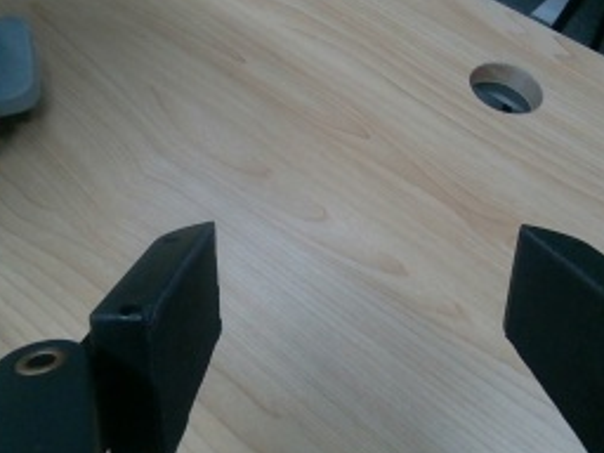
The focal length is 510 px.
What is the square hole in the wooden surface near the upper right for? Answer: The hole is round, not square; it may be for cables.
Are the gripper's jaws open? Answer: Yes, the two jaws are apart with a clear gap between them.
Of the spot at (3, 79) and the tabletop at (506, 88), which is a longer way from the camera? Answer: the tabletop at (506, 88)
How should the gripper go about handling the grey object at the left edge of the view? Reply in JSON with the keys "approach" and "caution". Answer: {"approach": "Move the camera left first so the whole object is in view, then line up the open jaws with one of its edges and close gently.", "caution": "Only part of it is visible, so check its shape and contents before lifting, and keep it level."}
